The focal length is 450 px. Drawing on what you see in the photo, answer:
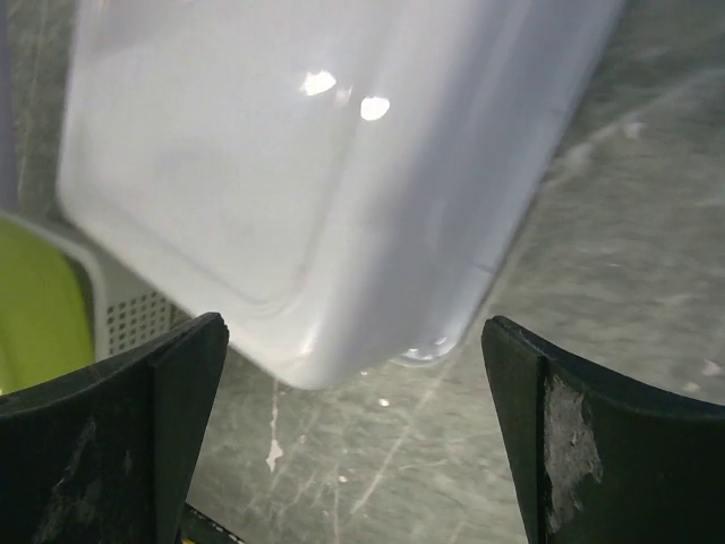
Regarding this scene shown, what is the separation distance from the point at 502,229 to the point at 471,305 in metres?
0.058

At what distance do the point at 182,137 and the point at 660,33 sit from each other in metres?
0.275

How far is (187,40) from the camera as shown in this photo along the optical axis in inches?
9.21

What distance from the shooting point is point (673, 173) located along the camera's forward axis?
25.5 cm

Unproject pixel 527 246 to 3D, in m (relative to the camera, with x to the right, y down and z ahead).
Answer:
(0.106, -0.015, 0.301)

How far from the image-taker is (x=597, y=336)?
0.938 feet

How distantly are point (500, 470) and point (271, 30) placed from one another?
323 mm

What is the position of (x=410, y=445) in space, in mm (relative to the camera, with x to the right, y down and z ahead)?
(33, 146, 367)

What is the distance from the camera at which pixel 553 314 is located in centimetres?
29.8

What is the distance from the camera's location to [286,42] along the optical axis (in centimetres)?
20.3

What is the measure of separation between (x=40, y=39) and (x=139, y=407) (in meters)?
0.683

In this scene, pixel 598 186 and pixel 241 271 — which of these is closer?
pixel 241 271

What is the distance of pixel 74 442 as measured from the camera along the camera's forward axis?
69 mm

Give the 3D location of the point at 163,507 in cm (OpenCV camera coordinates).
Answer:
(-4.8, 5.5, 10.1)

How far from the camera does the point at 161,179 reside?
258 mm

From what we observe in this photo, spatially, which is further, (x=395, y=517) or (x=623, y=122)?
(x=395, y=517)

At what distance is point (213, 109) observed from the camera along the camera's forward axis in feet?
0.759

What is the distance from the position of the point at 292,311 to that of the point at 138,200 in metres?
0.130

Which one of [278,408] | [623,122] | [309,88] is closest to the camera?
[309,88]

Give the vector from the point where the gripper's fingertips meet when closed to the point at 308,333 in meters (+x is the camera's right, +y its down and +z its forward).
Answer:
(-0.028, 0.015, 0.071)

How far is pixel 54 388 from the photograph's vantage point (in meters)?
0.080

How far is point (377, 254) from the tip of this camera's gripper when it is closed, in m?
0.050

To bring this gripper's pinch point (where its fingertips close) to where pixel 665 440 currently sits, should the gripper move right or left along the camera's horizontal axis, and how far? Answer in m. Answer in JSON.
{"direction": "right", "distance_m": 0.045}

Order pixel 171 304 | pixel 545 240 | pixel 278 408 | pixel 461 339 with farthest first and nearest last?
1. pixel 171 304
2. pixel 278 408
3. pixel 461 339
4. pixel 545 240

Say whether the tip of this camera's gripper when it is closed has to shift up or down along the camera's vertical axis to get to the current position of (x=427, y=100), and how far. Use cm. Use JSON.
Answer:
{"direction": "up", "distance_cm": 8.3}

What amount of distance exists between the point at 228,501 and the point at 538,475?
1.596 feet

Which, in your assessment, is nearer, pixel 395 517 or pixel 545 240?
pixel 545 240
